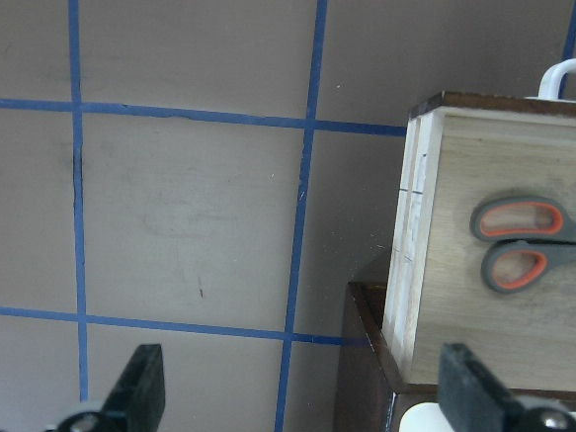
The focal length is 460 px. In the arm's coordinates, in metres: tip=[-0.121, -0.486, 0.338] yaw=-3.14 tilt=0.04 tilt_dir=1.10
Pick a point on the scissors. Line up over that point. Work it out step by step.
Scissors: at (533, 231)
Spot straight below the gripper: (292, 195)
Offset right in the image ≈ 0.187 m
Offset up in the image ≈ -0.011 m
Image right, in the arm's axes = (cos(yaw), sin(yaw)) = (cos(-3.14), sin(-3.14)) = (-1.000, -0.002)
Image up, in the arm's axes = (-sin(yaw), cos(yaw)) = (0.002, -1.000)
Move = offset right × image right + offset up × image up = 0.187 × (-1.000, -0.002) + (-0.011) × (0.002, -1.000) = (-0.187, 0.011) m
Target = tip + move = (-0.121, -0.486) + (-0.187, 0.011) = (-0.308, -0.475) m
Distance to move = √((-0.187)² + 0.011²) = 0.187 m
Lined up already (within 0.02 m)? 0.187 ≥ 0.02, so no
